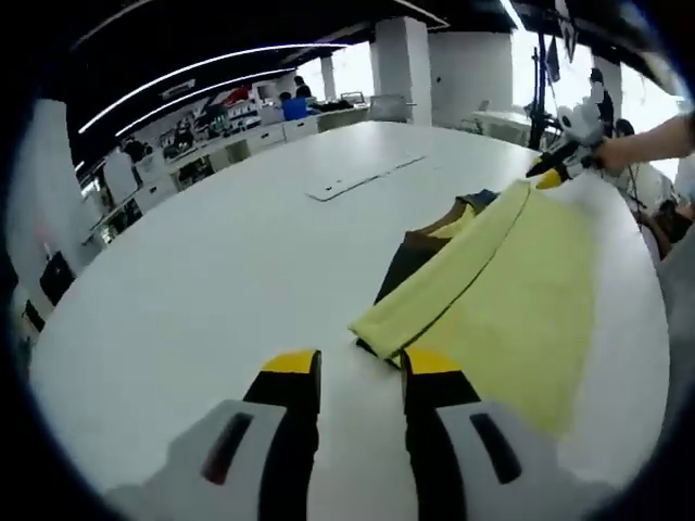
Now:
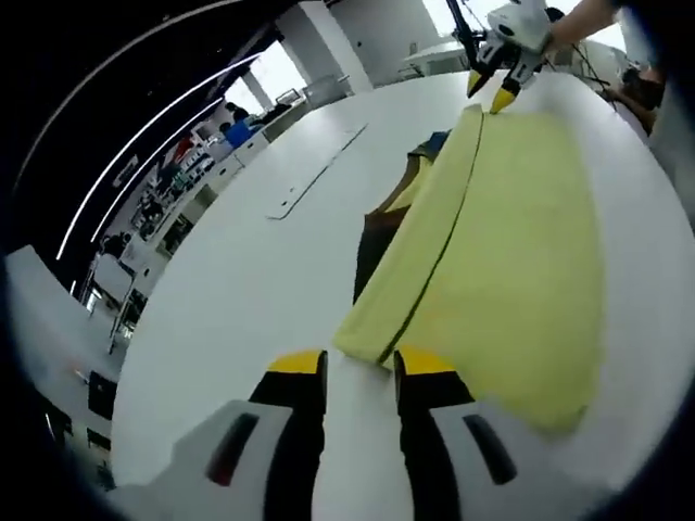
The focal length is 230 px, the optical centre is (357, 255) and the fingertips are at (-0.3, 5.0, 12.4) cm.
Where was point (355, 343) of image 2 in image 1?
[371, 336]
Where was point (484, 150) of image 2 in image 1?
[523, 220]
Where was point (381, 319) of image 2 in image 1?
[399, 323]
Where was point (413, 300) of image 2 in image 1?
[432, 317]
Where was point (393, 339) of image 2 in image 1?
[405, 343]
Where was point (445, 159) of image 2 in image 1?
[489, 214]
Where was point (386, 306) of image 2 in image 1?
[408, 314]
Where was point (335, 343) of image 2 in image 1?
[351, 328]
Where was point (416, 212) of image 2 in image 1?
[453, 248]
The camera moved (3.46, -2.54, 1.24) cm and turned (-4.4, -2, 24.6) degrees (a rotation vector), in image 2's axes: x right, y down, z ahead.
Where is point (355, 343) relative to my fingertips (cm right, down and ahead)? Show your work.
Same point in image 1: (371, 336)
Lens distortion: small
Corrected for the turn = (371, 336) rotated by (4.4, 2, -24.6) degrees = (407, 303)
Parallax in x = 407 − 355 = 52 px
Pixels from centre = 407 − 357 = 50 px
Depth = (focal length × move right − pixels from centre × move ahead) ÷ parallax = (230 × 3.46 − 50 × 1.24) ÷ 52 = (795.8 − 62) ÷ 52 = 733.8 ÷ 52 = 14.1 cm
Right of the camera ≈ -0.2 cm
Down from the camera ≈ 5.7 cm
From the fingertips = (right, down, depth) − fingertips = (-0.2, 5.7, 14.1) − (-0.3, 5.0, 12.4) = (0.1, 0.7, 1.7) cm
Is that point where the fingertips would close? no
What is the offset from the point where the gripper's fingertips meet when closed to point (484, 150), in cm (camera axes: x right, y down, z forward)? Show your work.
Same point in image 1: (523, 220)
Lens distortion: too large to triangulate
Depth by eye ≈ 21.4 cm
Right of the camera ≈ 14.6 cm
Down from the camera ≈ -12.1 cm
From the fingertips = (right, down, depth) − fingertips = (14.6, -12.1, 21.4) − (-0.3, 5.0, 12.4) = (14.9, -17.1, 9.0) cm
Is that point where the fingertips would close? no
